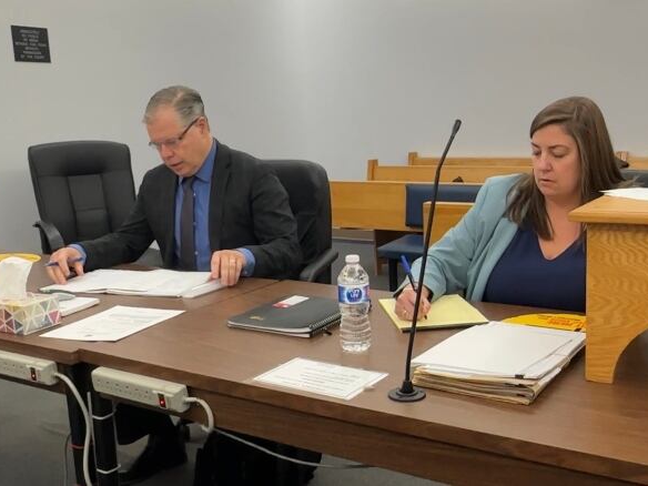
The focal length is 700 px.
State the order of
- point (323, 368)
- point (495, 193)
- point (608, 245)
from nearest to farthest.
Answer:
1. point (608, 245)
2. point (323, 368)
3. point (495, 193)

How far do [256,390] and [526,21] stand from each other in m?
4.72

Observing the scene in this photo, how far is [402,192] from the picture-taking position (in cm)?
396

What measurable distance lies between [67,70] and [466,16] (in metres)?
3.04

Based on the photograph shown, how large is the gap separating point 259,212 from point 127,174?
154 cm

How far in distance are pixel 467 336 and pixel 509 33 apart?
4.46 metres

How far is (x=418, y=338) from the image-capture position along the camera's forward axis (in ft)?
4.53

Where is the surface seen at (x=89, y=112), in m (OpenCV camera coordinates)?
(-1.29, -0.72, 3.93)

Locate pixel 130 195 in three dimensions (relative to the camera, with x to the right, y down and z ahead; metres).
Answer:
(-0.97, -0.24, 3.59)

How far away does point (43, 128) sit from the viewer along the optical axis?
3750 mm

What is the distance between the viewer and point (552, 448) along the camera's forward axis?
890mm

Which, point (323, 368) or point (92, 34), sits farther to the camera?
point (92, 34)

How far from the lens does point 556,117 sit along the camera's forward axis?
1.70m

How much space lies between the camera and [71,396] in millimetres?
1454

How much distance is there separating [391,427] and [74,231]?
2.73m

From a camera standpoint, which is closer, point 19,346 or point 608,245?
point 608,245

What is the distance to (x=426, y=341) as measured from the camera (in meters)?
1.36

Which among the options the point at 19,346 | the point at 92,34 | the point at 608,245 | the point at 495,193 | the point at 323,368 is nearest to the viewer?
the point at 608,245

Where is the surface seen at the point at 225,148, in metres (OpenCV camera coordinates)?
(-0.32, -0.31, 2.33)

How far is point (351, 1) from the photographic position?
5751 millimetres

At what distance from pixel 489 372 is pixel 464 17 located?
4.81 meters

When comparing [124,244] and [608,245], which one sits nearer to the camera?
[608,245]

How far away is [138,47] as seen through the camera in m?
4.16
